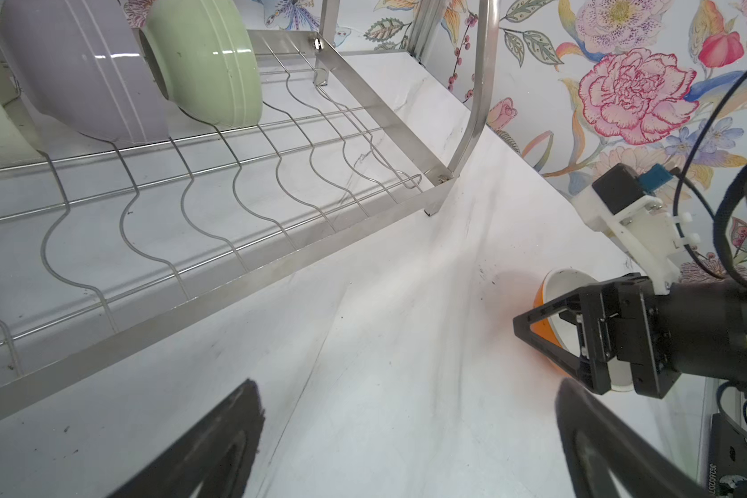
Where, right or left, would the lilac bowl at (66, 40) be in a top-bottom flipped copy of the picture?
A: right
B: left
B
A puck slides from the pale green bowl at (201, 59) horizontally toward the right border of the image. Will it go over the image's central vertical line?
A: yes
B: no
A
